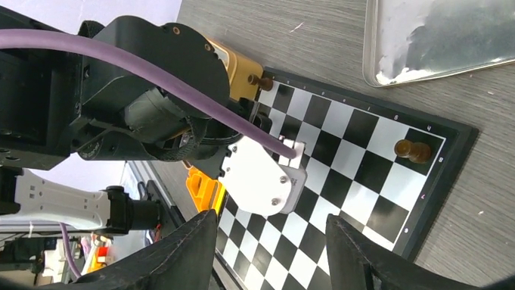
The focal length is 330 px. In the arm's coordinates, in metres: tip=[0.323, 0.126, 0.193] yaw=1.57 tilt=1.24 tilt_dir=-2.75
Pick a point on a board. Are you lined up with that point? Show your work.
Board: at (383, 191)
Going straight down, the gripper lands at: (433, 229)
Offset right in the image ≈ -0.035 m
Offset up in the image ≈ 0.035 m
Image right, in the arm's axes = (cos(yaw), sin(yaw)) = (cos(1.57), sin(1.57)) = (0.001, 1.000)
Image up, in the arm's axes = (-sin(yaw), cos(yaw)) = (-1.000, 0.001)
Move = offset right × image right + offset up × image up = -0.035 × (0.001, 1.000) + 0.035 × (-1.000, 0.001) = (-0.035, -0.035) m
New position = tip + move = (0.323, 0.126) + (-0.035, -0.035) = (0.288, 0.091) m
Length of the move = √((-0.035)² + (-0.035)²) = 0.049 m
Lined up (within 0.02 m)? 0.049 ≥ 0.02, so no
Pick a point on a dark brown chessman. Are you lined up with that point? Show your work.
Dark brown chessman: at (413, 151)
Going straight down, the gripper lands at: (433, 229)
Offset right in the image ≈ 0.007 m (measured parallel to the ground, though from here the point appears left of the landing spot)
Offset up in the image ≈ 0.058 m
Image right, in the arm's axes = (cos(yaw), sin(yaw)) = (cos(1.57), sin(1.57)) = (0.001, 1.000)
Image up, in the arm's axes = (-sin(yaw), cos(yaw)) = (-1.000, 0.001)
Move = offset right × image right + offset up × image up = 0.007 × (0.001, 1.000) + 0.058 × (-1.000, 0.001) = (-0.058, 0.007) m
New position = tip + move = (0.323, 0.126) + (-0.058, 0.007) = (0.265, 0.133) m
Length of the move = √((-0.058)² + 0.007²) = 0.058 m
Lined up (within 0.02 m)? 0.058 ≥ 0.02, so no
